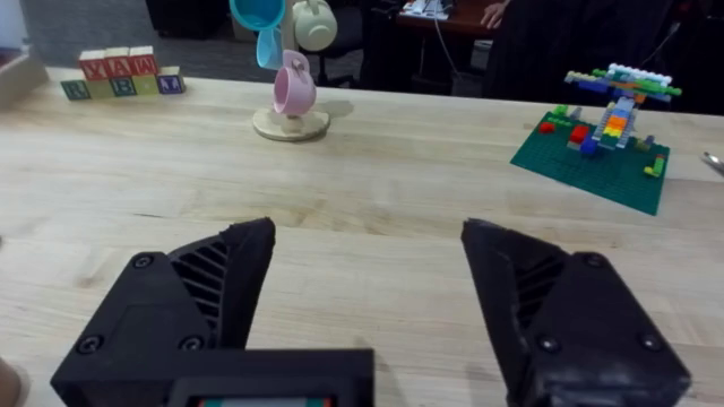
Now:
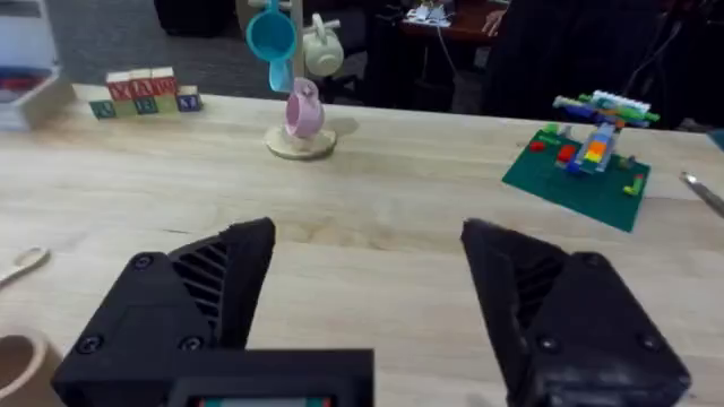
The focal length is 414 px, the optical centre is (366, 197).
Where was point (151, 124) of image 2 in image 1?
[128, 106]
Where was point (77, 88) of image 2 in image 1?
[50, 71]
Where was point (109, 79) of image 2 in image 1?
[82, 57]
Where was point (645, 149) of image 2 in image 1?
[662, 131]
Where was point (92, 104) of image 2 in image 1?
[64, 84]
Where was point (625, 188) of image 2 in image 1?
[645, 168]
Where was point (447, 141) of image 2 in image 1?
[449, 123]
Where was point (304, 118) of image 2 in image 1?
[294, 92]
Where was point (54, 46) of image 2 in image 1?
[25, 26]
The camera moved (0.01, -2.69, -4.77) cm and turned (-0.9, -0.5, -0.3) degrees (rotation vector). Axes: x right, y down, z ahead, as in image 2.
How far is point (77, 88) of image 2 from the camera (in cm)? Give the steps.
Same point in image 1: (50, 71)
Lens distortion: small
Corrected for the turn = (50, 71) rotated by (0.9, 0.5, 0.3) degrees = (55, 63)
Disparity in y = 63 - 88 = -25 px
Pixels from centre = 63 - 197 = -134 px
Depth = (focal length * move down - pixels from centre * move ahead) / disparity = (414 * (-2.69) - (-134) * (-4.77)) / (-25) = (-1113.66 - 639.18) / (-25) = -1752.84 / (-25) = 70.1 cm
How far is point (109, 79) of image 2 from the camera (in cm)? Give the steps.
Same point in image 1: (82, 57)
Lens distortion: small
Corrected for the turn = (82, 57) rotated by (0.9, 0.5, 0.3) degrees = (87, 49)
Disparity in y = 49 - 79 = -30 px
Pixels from centre = 49 - 197 = -148 px
Depth = (focal length * move down - pixels from centre * move ahead) / disparity = (414 * (-2.69) - (-148) * (-4.77)) / (-30) = (-1113.66 - 705.96) / (-30) = -1819.62 / (-30) = 60.7 cm
